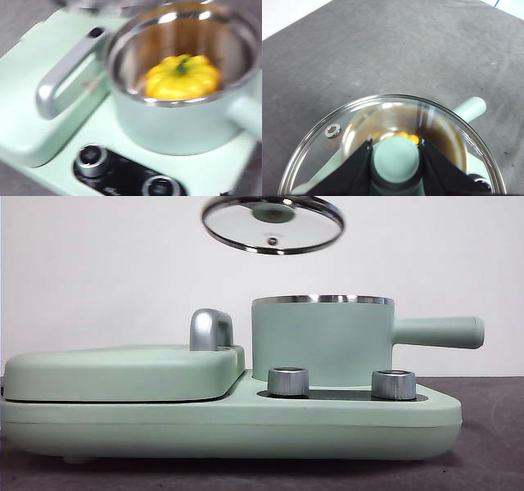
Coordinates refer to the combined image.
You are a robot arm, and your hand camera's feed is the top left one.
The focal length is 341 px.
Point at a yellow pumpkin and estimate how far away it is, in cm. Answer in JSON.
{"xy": [183, 77], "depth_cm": 36.4}
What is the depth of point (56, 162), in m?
0.395
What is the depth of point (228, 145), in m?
0.360
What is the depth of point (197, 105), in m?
0.302
